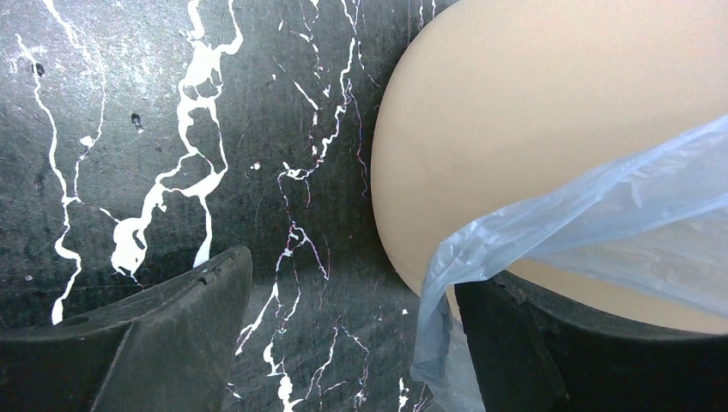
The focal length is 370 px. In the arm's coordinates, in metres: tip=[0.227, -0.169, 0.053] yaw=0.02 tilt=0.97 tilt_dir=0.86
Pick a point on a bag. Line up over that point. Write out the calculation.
Bag: at (481, 249)
Going straight down, the gripper lands at: (290, 232)
Gap right in the picture ≈ 0.014 m
Gap up in the picture ≈ 0.010 m, after correcting for the viewing angle (in raw pixels, the point is below the landing spot)
Picture right, in the arm's axes = (cos(yaw), sin(yaw)) = (cos(0.02), sin(0.02)) = (1.000, 0.020)
Picture up, in the arm's axes = (-sin(yaw), cos(yaw)) = (-0.020, 1.000)
Move = gap right × picture right + gap up × picture up = 0.014 × (1.000, 0.020) + 0.010 × (-0.020, 1.000) = (0.014, 0.010) m
Goal = tip + move = (0.227, -0.169) + (0.014, 0.010) = (0.241, -0.159) m
Length of the move = √(0.014² + 0.010²) = 0.017 m
Lined up before moving (within 0.02 m)? 0.017 < 0.02, so yes
